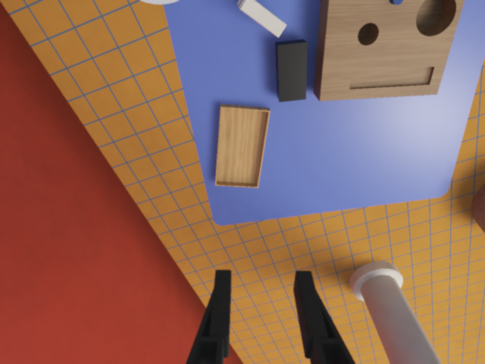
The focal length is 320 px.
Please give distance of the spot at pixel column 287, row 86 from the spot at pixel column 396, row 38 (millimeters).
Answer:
around 122mm
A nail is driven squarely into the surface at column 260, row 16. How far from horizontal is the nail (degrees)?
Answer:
around 90°
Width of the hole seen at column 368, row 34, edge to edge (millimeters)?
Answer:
around 22mm
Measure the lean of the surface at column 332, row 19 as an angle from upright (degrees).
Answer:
around 90°
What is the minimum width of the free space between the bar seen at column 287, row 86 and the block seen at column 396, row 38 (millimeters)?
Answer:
around 13mm
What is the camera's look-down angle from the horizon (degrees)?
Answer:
around 57°
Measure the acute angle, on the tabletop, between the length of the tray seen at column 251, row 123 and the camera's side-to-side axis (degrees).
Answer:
around 84°
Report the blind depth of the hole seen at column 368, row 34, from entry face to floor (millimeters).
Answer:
around 26mm
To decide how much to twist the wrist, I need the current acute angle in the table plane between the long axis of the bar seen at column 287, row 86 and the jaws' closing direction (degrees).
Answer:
around 84°
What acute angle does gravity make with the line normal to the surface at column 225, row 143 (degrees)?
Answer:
around 0°
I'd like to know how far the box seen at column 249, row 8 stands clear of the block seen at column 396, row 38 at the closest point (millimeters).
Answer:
around 46mm
